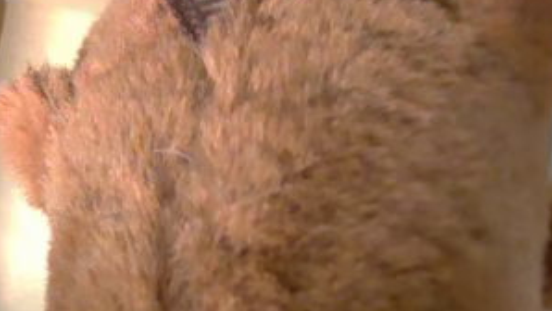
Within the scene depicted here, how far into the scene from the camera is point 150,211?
0.223 feet

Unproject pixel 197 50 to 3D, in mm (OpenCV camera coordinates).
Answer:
(-10, -13, 76)

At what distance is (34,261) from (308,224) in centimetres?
19.7

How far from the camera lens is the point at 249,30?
0.245ft

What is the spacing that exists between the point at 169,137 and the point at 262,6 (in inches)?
0.79

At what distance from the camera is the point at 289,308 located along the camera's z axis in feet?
0.200

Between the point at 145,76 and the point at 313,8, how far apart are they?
22 mm

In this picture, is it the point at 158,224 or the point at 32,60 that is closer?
the point at 158,224

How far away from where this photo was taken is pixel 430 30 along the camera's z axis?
0.242 ft

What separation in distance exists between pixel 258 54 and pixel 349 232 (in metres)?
0.024

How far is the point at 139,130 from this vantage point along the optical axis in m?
0.072

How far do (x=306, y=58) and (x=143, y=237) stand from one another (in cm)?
2.8

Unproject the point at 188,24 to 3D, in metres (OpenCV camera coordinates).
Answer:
(-0.011, -0.016, 0.077)

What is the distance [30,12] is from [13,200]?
7.3 cm

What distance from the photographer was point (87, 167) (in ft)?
0.240

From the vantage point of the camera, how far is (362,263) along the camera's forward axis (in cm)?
6.3

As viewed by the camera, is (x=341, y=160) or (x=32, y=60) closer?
(x=341, y=160)

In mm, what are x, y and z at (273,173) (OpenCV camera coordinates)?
(0, 2, 67)

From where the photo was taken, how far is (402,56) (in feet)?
0.237

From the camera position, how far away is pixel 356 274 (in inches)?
2.46

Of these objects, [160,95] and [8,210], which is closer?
[160,95]
